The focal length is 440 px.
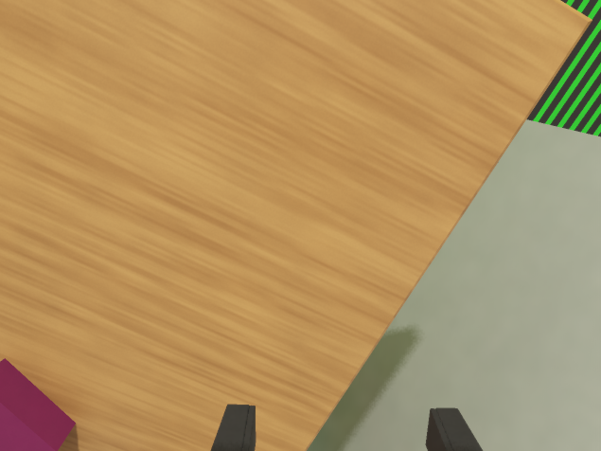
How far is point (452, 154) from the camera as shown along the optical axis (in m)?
0.20

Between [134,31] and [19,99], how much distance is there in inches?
2.41

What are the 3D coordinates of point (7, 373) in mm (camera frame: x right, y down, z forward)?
(-157, 79, 238)

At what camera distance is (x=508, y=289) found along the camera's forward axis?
19.80 inches

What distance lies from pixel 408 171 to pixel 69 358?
8.00 inches

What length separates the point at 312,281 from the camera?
8.79 inches

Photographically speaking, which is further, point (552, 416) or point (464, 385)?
point (464, 385)

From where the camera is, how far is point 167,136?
7.89 inches

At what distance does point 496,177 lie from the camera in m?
0.64

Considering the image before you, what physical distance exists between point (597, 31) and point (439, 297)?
0.60 meters

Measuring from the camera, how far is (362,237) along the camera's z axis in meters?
0.21

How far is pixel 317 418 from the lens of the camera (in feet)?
0.82

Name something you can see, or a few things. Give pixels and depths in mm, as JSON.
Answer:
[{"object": "block", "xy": [26, 416], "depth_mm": 234}]

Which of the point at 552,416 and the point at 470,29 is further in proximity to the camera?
the point at 552,416

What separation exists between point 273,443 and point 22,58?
234 mm

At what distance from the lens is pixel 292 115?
19.6 cm

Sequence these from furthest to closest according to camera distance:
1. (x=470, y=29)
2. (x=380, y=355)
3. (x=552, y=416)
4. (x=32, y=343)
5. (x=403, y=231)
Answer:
(x=380, y=355)
(x=552, y=416)
(x=32, y=343)
(x=403, y=231)
(x=470, y=29)

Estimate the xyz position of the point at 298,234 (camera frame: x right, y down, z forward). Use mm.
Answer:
(-1, 4, 215)
